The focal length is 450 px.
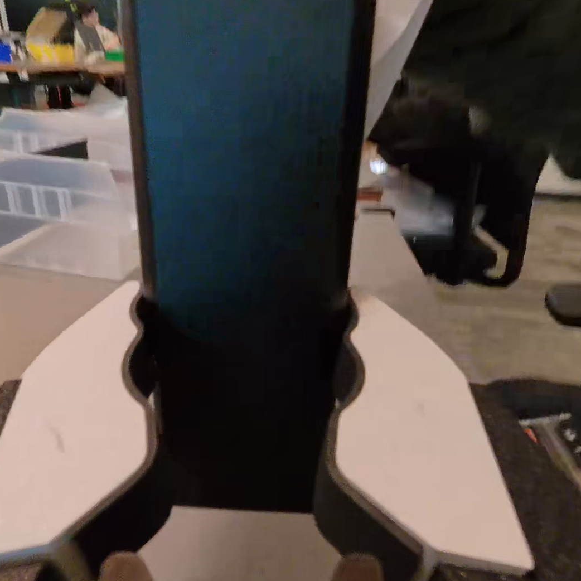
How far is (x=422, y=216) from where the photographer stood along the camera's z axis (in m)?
1.139

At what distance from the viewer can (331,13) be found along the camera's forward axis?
8.8cm

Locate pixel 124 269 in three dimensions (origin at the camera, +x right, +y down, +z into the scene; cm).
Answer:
(-14.7, -1.7, 37.8)

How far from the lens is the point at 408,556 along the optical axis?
6.2 cm

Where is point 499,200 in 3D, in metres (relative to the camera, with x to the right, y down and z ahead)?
(0.507, -0.216, 1.209)

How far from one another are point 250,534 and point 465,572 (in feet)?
0.487

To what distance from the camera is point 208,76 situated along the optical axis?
0.090m

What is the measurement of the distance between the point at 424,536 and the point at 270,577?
0.135m

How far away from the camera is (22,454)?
0.068 metres

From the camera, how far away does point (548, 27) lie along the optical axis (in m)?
0.230

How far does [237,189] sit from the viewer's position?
9.7cm

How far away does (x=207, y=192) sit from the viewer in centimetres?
9.7

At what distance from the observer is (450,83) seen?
26.2 cm

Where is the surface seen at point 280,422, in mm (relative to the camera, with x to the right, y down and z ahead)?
(-4, 35, 116)
